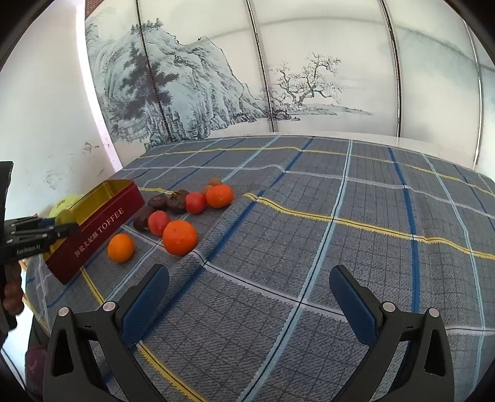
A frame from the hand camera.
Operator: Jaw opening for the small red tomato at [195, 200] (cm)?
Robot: 2.9 cm
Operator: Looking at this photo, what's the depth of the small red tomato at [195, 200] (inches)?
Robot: 10.0 in
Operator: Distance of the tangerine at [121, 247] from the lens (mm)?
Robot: 196 mm
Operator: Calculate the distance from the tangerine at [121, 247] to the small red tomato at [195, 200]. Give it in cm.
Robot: 12.0 cm
